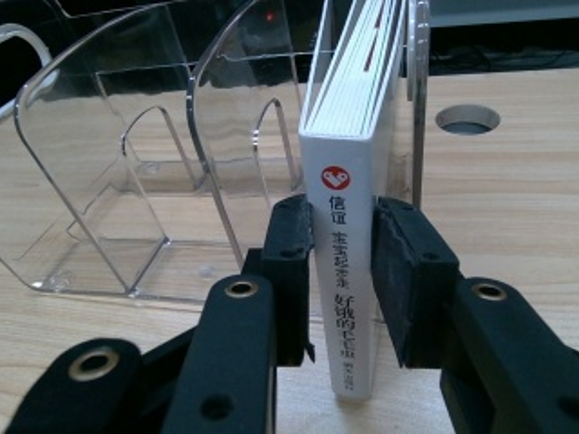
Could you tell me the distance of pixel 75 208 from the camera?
7.63 inches

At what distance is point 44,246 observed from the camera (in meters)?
0.267

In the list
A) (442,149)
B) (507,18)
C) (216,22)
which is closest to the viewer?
(216,22)

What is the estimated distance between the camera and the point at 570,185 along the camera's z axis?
9.28 inches

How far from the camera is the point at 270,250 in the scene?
0.256 ft

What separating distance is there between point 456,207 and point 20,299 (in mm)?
284

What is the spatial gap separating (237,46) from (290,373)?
153mm

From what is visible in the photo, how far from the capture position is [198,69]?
0.148m

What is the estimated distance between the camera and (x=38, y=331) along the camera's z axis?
0.236 metres

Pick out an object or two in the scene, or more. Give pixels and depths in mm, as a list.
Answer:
- white book [350, 225]: 96 mm

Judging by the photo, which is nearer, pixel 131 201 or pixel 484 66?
pixel 131 201

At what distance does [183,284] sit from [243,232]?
0.248 ft

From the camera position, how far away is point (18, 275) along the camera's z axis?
0.822ft

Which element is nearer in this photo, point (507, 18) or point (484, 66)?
point (507, 18)

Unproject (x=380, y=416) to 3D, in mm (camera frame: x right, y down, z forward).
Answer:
(38, 84, 162)

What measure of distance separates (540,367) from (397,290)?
1.29 inches

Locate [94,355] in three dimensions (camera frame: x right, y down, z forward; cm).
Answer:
(-2.9, 2.1, 6.0)

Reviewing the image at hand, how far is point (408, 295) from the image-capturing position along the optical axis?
2.98 inches
